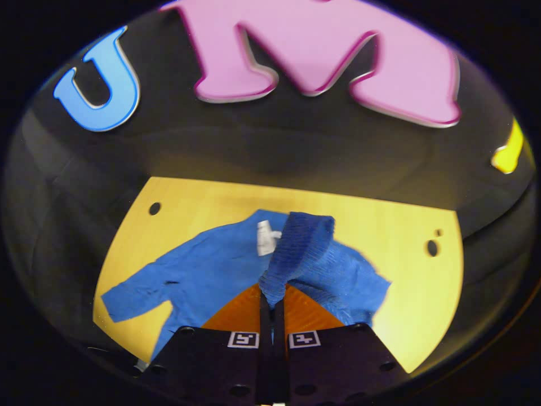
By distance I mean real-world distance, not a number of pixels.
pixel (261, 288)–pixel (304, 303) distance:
3 cm
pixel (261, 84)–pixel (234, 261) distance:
36 cm
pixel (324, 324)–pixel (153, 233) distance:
51 cm
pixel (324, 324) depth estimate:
7 cm
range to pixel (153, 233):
43 cm
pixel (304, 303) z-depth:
9 cm
